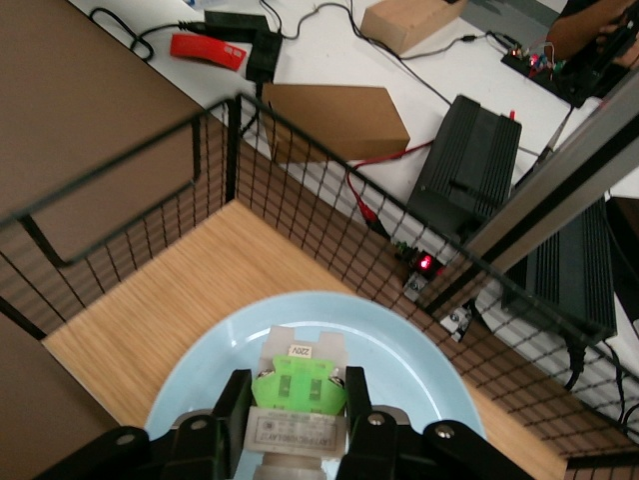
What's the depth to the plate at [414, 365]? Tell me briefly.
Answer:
It's roughly 24.5 centimetres from the lens.
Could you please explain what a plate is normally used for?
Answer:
A plate is normally used for serving or holding food.
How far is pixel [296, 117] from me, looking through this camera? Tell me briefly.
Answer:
Somewhere near 53.7 centimetres.
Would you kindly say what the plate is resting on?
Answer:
A wooden board
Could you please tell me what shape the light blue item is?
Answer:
The light blue item is round.
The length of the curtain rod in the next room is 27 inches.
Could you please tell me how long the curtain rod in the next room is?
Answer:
The curtain rod is 27 inches long.
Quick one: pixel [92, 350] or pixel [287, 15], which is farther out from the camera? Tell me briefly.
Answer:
Farther: pixel [287, 15]
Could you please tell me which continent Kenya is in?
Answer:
Kenya is in Africa.
